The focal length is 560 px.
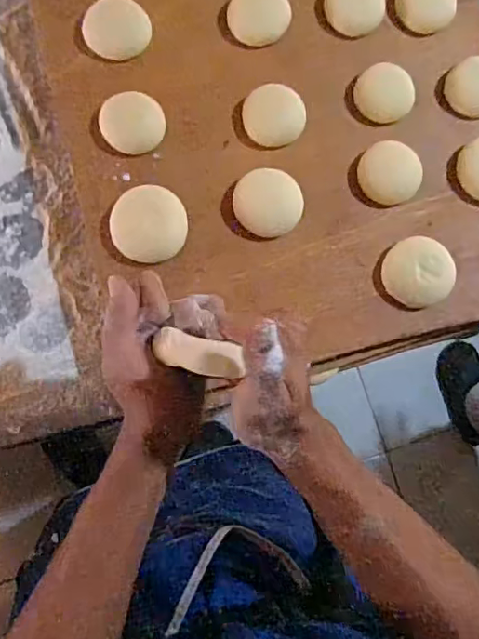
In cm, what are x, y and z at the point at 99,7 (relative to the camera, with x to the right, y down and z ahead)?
(-12.8, -28.3, 50.3)

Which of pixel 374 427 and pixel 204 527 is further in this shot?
pixel 374 427

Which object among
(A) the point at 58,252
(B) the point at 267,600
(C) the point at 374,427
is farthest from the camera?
(C) the point at 374,427

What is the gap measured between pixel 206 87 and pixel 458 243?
0.266 meters

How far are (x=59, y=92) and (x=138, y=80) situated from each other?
0.076 metres

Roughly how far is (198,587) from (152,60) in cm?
44.3

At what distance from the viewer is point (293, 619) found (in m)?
0.395

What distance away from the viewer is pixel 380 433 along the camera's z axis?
1403mm

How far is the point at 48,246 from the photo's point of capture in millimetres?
519

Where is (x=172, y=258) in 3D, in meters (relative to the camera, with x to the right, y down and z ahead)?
(-0.058, -0.053, 0.476)

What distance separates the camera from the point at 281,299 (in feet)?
1.597

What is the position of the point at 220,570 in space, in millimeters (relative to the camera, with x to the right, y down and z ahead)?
(-14, 182, 405)

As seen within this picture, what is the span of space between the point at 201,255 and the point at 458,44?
1.057 ft

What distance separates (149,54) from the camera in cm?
50.7

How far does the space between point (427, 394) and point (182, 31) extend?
1.139 metres

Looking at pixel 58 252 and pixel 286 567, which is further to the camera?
pixel 58 252

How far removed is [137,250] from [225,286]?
0.081m

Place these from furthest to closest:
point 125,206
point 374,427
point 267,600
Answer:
1. point 374,427
2. point 125,206
3. point 267,600

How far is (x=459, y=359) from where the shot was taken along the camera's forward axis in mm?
1423

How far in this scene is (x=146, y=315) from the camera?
36.5cm

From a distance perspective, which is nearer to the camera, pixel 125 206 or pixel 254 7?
pixel 125 206

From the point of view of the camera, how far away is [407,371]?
1.410 m

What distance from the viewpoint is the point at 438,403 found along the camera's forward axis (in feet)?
4.664
